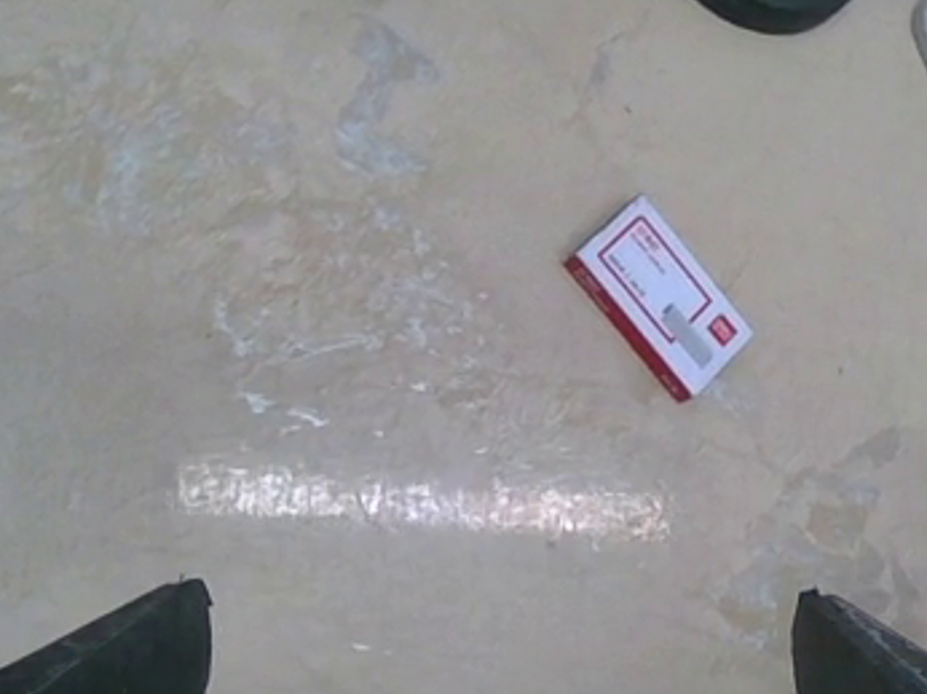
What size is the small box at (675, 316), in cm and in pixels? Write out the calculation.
Actual span ≈ 6.8 cm
Opposite edges: (603, 229), (721, 371)
Span in pixels = √((721 − 603)² + (371 − 229)²) = 185 px
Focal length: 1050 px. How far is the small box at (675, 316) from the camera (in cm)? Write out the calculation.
Distance = focal length × actual span ÷ span in pixels = 1050 × 6.8 ÷ 185 = 38.6 cm
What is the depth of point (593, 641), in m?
0.365
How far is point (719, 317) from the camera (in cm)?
39.3
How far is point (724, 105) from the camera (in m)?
0.422
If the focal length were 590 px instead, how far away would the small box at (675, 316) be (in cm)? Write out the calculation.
Distance = focal length × actual span ÷ span in pixels = 590 × 6.8 ÷ 185 = 21.7 cm
